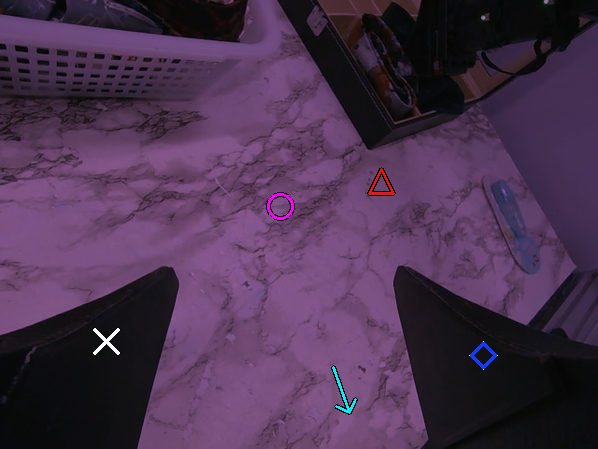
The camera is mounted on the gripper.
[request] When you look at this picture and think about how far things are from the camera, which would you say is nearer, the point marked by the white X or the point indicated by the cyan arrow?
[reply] The point marked by the white X
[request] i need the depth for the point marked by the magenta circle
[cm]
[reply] Approx. 36.7 cm
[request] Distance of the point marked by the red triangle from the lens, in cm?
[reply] Approx. 45.9 cm
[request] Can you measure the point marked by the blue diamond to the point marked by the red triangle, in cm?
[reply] Approx. 39.4 cm
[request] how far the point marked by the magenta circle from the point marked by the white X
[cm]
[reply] Approx. 27.8 cm
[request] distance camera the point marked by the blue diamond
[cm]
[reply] Approx. 8.0 cm
